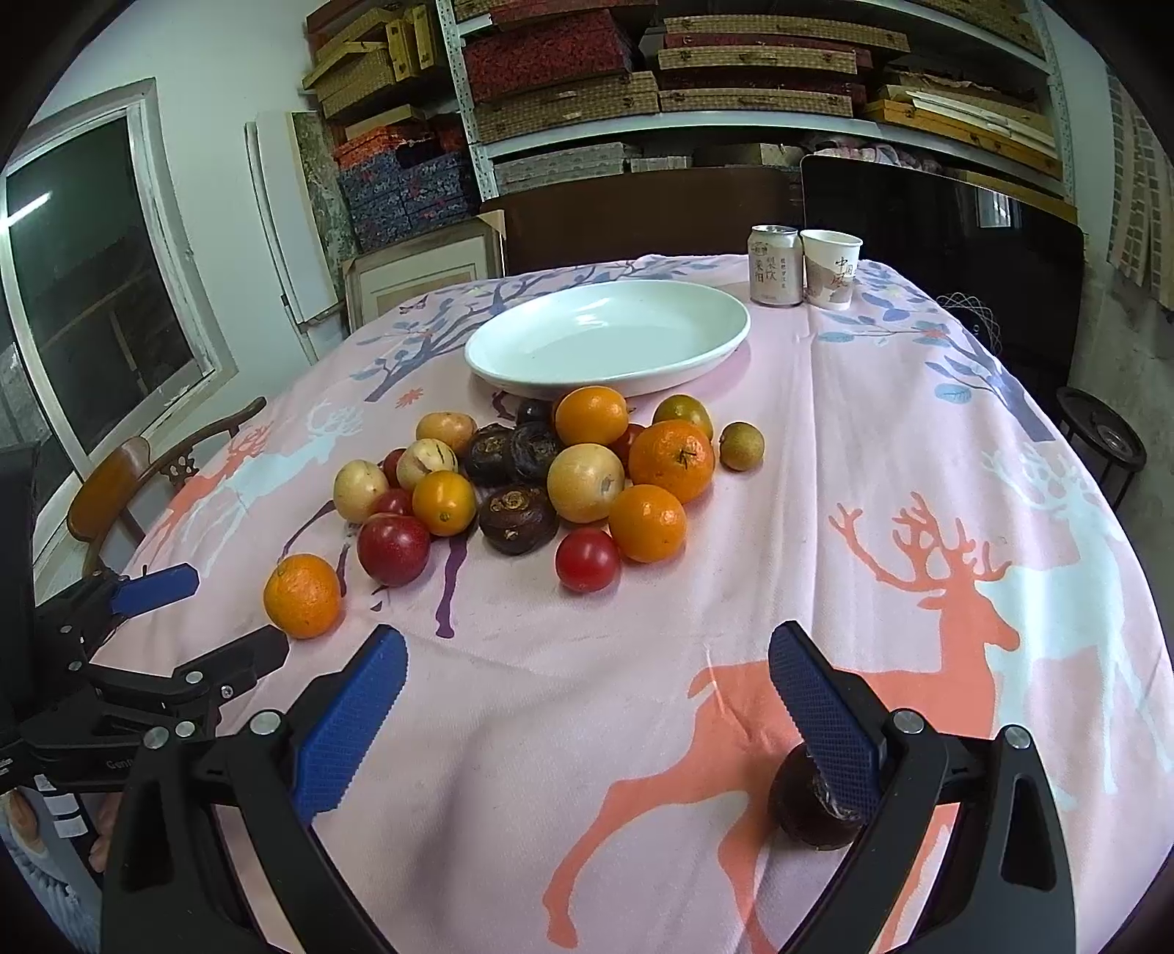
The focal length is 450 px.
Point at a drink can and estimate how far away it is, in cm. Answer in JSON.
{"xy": [776, 249], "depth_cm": 40.6}
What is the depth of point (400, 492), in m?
0.259
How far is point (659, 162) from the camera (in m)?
1.005
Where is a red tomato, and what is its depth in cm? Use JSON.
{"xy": [588, 555], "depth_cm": 20.0}
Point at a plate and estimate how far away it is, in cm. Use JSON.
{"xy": [633, 336], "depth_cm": 41.6}
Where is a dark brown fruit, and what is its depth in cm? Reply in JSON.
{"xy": [519, 521], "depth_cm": 22.9}
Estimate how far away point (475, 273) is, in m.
1.226
